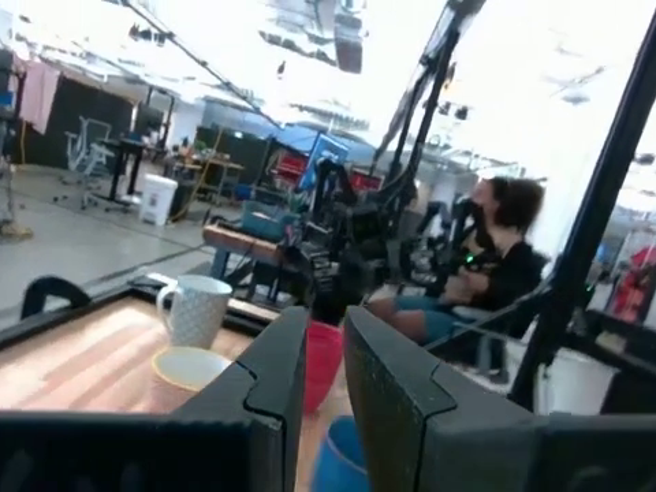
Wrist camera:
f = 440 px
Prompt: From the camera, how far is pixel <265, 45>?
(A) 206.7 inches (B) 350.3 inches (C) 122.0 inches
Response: A

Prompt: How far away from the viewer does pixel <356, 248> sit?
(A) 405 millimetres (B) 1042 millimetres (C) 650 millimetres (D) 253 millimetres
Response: C

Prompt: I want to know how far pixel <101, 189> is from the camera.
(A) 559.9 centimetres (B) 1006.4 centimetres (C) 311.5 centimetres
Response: A

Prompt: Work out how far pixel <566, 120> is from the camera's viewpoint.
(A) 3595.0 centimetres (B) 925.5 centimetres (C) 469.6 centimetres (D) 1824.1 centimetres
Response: C

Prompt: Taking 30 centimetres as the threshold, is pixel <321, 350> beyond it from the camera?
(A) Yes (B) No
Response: A

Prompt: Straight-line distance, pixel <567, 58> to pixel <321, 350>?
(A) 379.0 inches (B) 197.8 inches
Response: B

